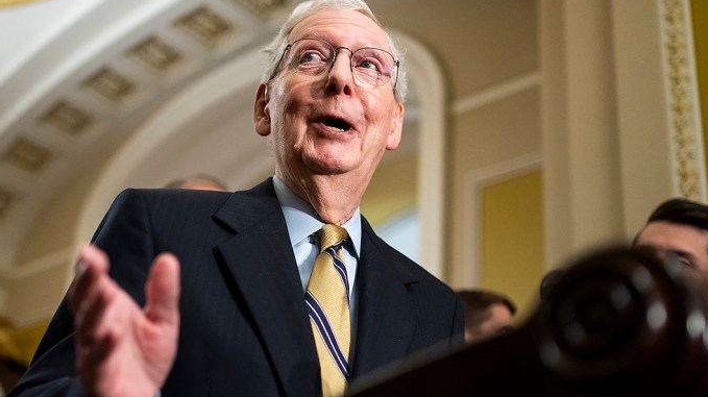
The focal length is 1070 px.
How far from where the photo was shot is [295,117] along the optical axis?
66.2 inches

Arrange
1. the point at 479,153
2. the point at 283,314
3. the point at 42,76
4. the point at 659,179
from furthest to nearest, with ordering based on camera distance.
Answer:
the point at 42,76, the point at 479,153, the point at 659,179, the point at 283,314

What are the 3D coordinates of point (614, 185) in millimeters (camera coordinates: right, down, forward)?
(893, -42, 3714)

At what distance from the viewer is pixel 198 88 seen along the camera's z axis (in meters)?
8.12

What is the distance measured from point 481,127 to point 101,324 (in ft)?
18.8

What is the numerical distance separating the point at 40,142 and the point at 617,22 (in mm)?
5794

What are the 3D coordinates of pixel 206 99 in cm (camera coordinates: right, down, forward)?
(-111, -75, 806)

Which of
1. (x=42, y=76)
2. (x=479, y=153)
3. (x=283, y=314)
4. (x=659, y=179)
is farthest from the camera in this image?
(x=42, y=76)

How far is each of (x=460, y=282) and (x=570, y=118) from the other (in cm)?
220

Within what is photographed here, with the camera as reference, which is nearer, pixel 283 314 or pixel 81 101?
pixel 283 314

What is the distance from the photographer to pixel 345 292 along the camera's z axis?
1.44 meters

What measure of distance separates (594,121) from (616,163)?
0.21 metres

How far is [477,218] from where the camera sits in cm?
620

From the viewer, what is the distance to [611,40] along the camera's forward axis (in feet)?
13.3

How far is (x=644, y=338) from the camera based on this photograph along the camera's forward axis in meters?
0.63

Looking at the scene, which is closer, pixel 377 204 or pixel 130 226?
pixel 130 226

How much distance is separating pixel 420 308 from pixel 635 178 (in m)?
2.20

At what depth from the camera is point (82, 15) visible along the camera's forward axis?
756 centimetres

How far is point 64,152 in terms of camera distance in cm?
876

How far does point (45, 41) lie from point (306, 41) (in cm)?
643

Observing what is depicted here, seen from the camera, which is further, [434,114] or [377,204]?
[377,204]

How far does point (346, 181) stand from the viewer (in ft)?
5.38

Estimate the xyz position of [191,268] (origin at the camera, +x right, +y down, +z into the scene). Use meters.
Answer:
(-0.20, 0.09, 1.33)
